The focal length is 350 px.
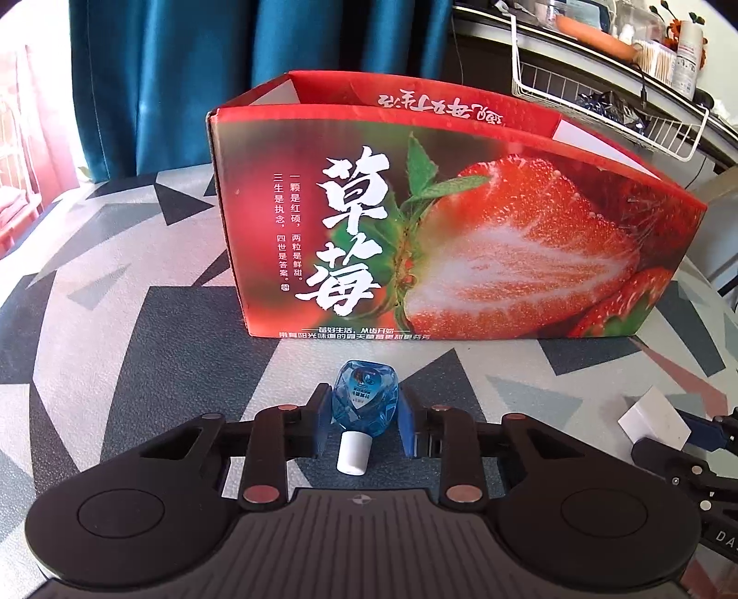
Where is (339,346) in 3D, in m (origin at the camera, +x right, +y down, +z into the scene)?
(-0.013, 0.019, 0.187)

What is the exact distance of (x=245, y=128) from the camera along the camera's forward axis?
10.9 cm

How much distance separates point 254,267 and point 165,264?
126 millimetres

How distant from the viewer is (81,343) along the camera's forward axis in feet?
0.544

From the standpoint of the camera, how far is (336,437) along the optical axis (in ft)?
0.470

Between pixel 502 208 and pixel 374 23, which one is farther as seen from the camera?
pixel 374 23

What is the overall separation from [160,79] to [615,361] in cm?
50.4

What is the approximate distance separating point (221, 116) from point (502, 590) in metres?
0.151

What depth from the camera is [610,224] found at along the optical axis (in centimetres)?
14.1

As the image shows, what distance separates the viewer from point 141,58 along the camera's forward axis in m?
0.248

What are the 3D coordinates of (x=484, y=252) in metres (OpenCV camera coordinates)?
(0.057, -0.027, 0.152)

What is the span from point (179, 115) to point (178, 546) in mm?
432

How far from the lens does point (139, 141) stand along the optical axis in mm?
333

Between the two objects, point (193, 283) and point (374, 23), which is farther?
point (374, 23)

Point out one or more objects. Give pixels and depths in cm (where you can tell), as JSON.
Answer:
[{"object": "small blue bottle", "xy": [365, 392], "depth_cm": 13.7}, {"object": "charger", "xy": [653, 417]}, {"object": "open red strawberry box", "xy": [461, 231], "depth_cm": 14.4}]

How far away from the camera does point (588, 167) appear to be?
0.121 meters

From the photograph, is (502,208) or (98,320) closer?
(502,208)

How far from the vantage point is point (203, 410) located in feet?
0.490
